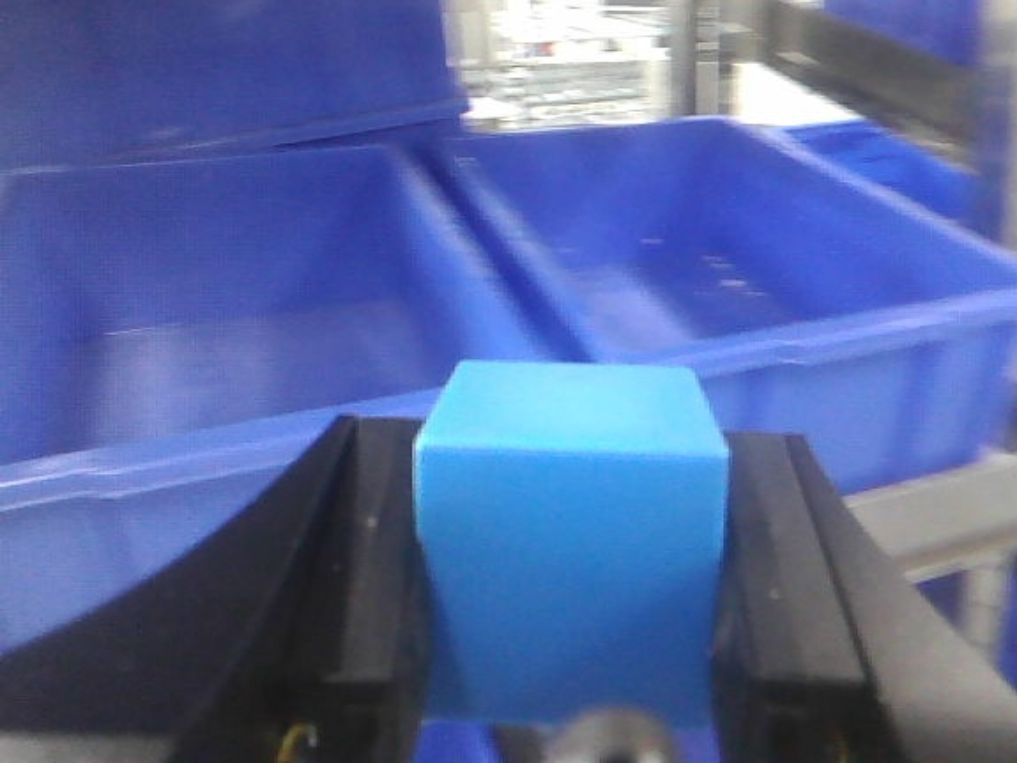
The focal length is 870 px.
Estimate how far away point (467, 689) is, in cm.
10.7
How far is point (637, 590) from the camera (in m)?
0.101
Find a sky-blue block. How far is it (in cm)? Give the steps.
Pixel: (572, 480)
Opposite edges: (421, 540), (720, 547)
Size in the image = sqrt((720 - 421)^2 + (547 - 540)^2) = 299 px
Physical size ≈ 3.4 cm
Depth = focal length * physical size / size in the image = 870 * 3.4 / 299 = 9.9 cm
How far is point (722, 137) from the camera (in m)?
0.947
